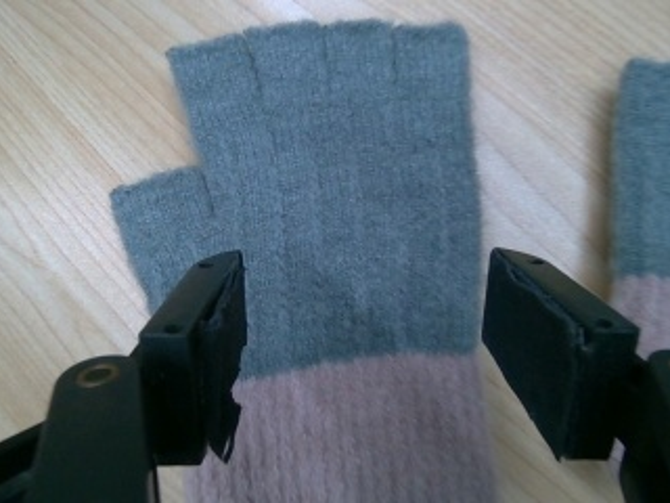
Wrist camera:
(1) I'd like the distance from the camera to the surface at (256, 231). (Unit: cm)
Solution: 13.6 cm.
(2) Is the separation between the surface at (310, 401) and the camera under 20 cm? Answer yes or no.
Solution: Yes.
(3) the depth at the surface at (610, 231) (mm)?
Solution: 137 mm.
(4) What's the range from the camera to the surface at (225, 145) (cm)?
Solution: 14.0 cm.
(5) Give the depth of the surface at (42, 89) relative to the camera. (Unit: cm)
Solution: 15.1 cm.
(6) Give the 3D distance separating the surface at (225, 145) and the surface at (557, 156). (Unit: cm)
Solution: 10.3 cm.
